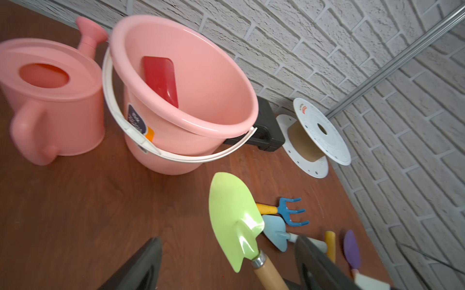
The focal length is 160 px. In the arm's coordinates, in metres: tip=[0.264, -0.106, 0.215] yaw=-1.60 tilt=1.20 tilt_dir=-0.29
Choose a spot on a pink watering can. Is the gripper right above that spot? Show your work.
Pink watering can: at (50, 75)
Where the gripper would land: (148, 265)
Error right in the picture ≈ -0.182 m
Error up in the picture ≈ 0.172 m
Picture right, in the arm's axes = (cos(yaw), sin(yaw)) = (cos(-1.60), sin(-1.60)) = (-0.029, -1.000)
Picture up, in the arm's axes = (-sin(yaw), cos(yaw)) = (1.000, -0.029)
Move = error right * picture right + error up * picture up = -0.182 * (-0.029, -1.000) + 0.172 * (1.000, -0.029) = (0.177, 0.177) m
New position = tip + move = (0.264, -0.106) + (0.177, 0.177) = (0.441, 0.071) m
Length of the move = sqrt(0.177^2 + 0.177^2) = 0.250 m
Lined up (within 0.02 m)? 0.250 >= 0.02, so no
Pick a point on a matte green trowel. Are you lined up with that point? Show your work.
Matte green trowel: at (238, 224)
Where the gripper would land: (148, 265)
Error right in the picture ≈ 0.065 m
Error up in the picture ≈ 0.035 m
Picture right, in the arm's axes = (cos(yaw), sin(yaw)) = (cos(-1.60), sin(-1.60)) = (-0.029, -1.000)
Picture up, in the arm's axes = (-sin(yaw), cos(yaw)) = (1.000, -0.029)
Move = error right * picture right + error up * picture up = 0.065 * (-0.029, -1.000) + 0.035 * (1.000, -0.029) = (0.033, -0.066) m
New position = tip + move = (0.264, -0.106) + (0.033, -0.066) = (0.297, -0.172) m
Length of the move = sqrt(0.033^2 + (-0.066)^2) = 0.074 m
Lined up (within 0.02 m)? 0.074 >= 0.02, so no
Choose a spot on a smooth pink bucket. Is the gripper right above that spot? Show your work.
Smooth pink bucket: at (217, 113)
Where the gripper would land: (148, 265)
Error right in the picture ≈ 0.049 m
Error up in the picture ≈ 0.254 m
Picture right, in the arm's axes = (cos(yaw), sin(yaw)) = (cos(-1.60), sin(-1.60)) = (-0.029, -1.000)
Picture up, in the arm's axes = (-sin(yaw), cos(yaw)) = (1.000, -0.029)
Move = error right * picture right + error up * picture up = 0.049 * (-0.029, -1.000) + 0.254 * (1.000, -0.029) = (0.253, -0.056) m
New position = tip + move = (0.264, -0.106) + (0.253, -0.056) = (0.517, -0.162) m
Length of the move = sqrt(0.253^2 + (-0.056)^2) = 0.259 m
Lined up (within 0.02 m)? 0.259 >= 0.02, so no
